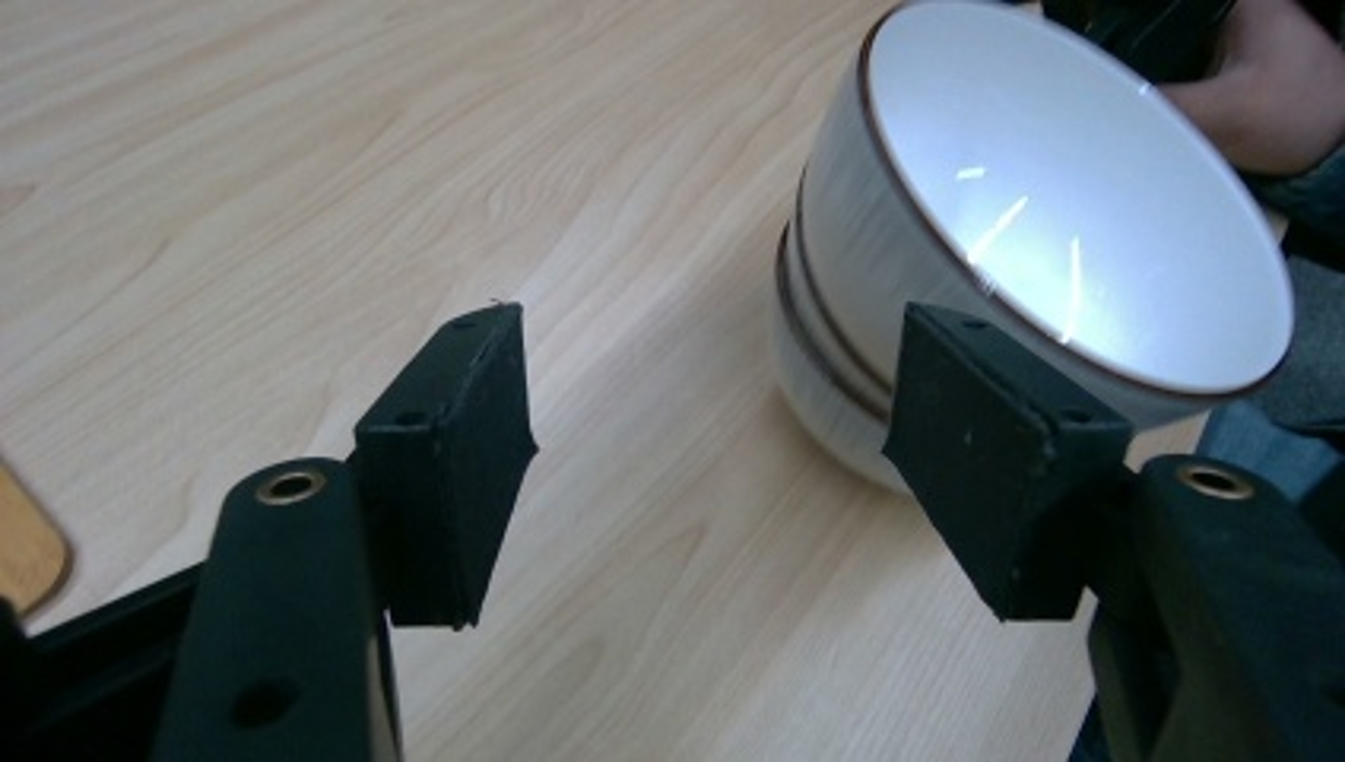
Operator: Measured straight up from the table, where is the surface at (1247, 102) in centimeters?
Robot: 5.8 centimeters
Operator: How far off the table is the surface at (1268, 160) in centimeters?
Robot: 3.9 centimeters
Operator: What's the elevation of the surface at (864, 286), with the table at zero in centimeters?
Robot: 9.7 centimeters
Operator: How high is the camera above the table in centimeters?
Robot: 22.0 centimeters
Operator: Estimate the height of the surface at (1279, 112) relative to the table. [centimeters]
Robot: 5.8 centimeters
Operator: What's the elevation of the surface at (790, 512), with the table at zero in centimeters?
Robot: 0.0 centimeters
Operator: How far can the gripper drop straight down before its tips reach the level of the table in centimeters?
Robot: 13.1 centimeters
